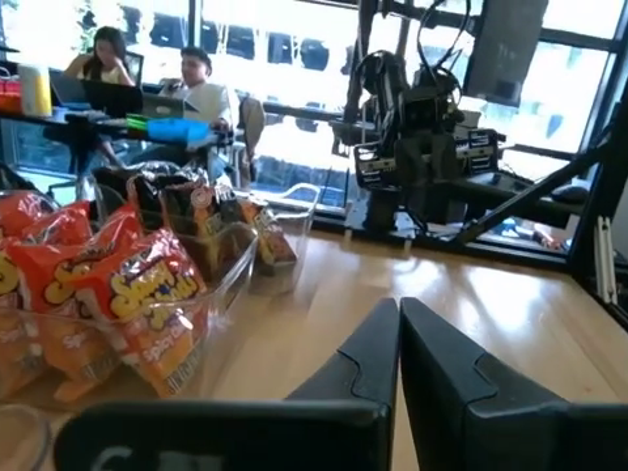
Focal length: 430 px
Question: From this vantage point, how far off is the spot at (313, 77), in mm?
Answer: Maybe 2848mm.

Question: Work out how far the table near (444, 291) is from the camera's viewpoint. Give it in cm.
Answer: 59.0cm or so.

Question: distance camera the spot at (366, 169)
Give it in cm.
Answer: Somewhere near 55.5cm.

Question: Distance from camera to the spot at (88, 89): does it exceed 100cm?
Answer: Yes

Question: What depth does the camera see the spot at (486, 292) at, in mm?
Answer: About 603mm.

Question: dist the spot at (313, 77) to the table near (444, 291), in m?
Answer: It's about 2.532m.

